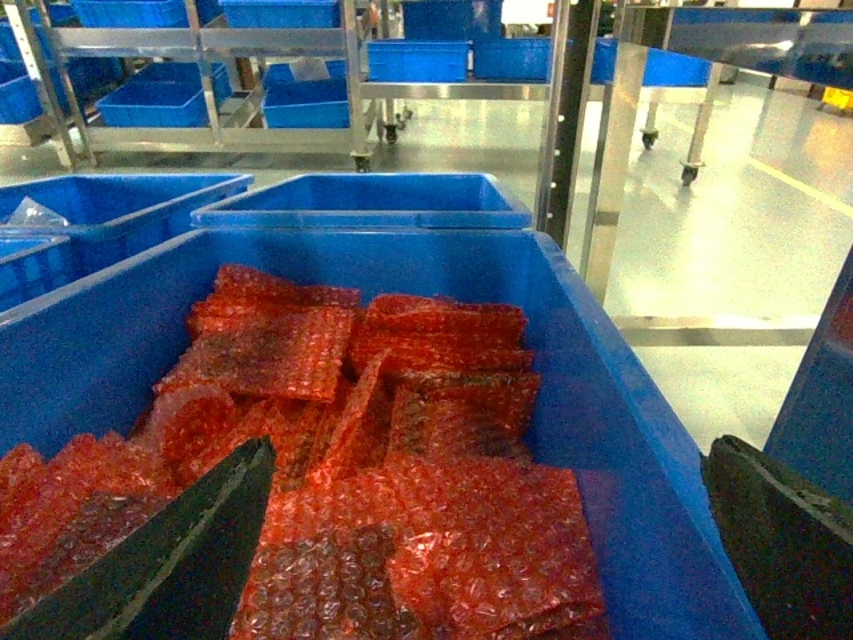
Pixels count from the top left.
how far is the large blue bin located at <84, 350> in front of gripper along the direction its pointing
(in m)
Looks like 0.215 m.
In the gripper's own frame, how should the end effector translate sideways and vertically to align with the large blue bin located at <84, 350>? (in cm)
Move the gripper 24.2 cm to the left and 11.5 cm down.
